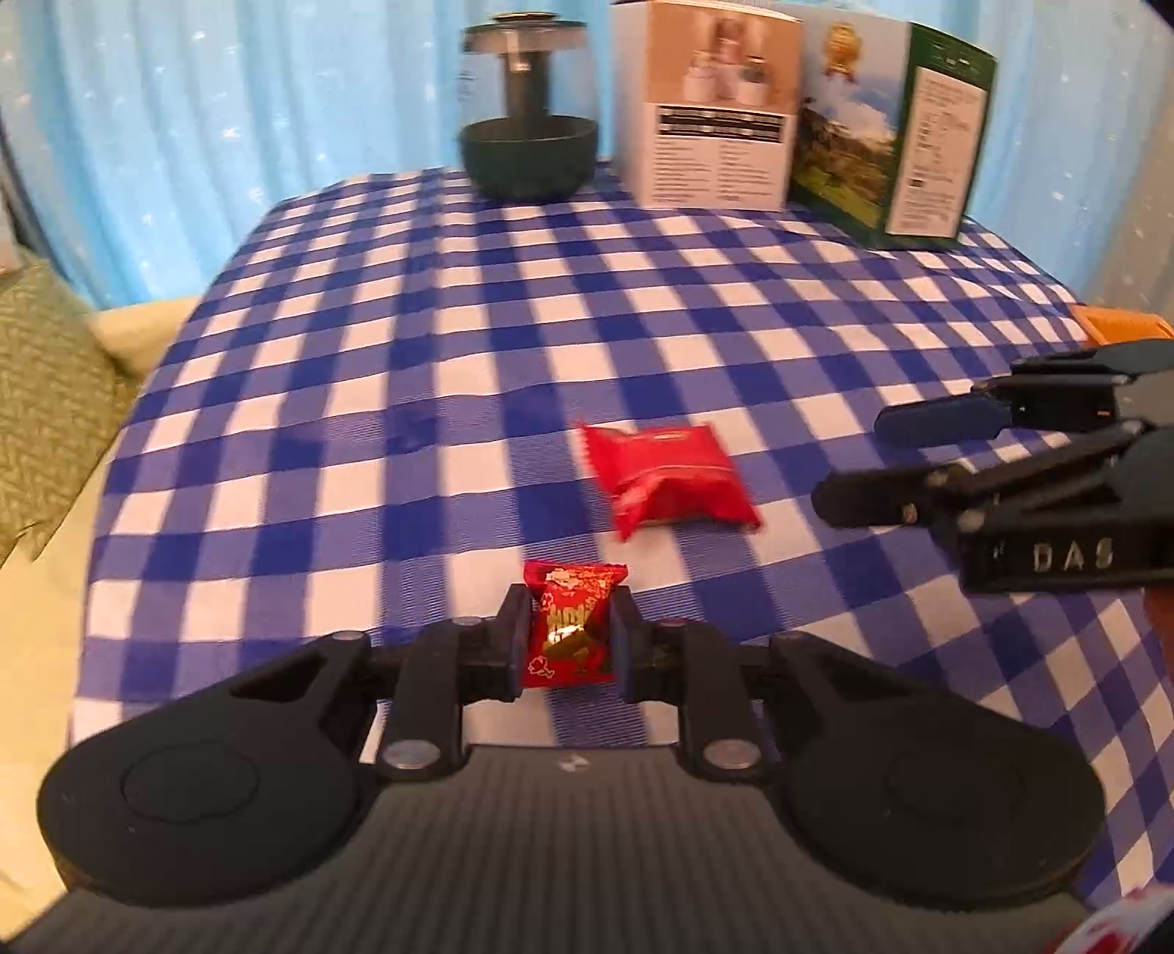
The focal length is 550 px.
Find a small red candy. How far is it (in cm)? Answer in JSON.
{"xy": [666, 472], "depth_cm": 18.8}
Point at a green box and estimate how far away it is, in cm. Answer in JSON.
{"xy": [894, 107], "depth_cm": 29.4}
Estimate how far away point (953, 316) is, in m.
0.317
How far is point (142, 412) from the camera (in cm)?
25.0
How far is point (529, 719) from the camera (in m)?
0.156
